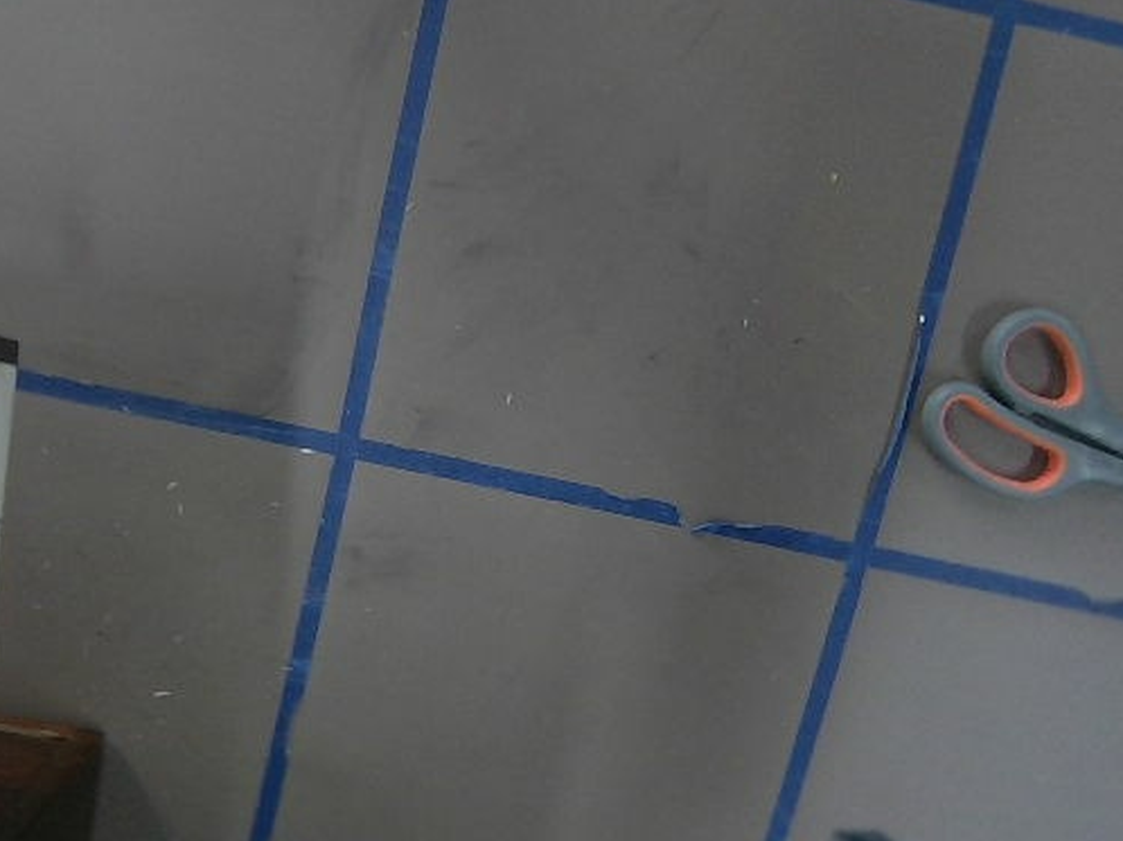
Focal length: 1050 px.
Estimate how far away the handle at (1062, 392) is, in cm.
48.1
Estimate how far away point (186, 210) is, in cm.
45.3
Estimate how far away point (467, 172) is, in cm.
45.1
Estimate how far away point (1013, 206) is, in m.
0.454
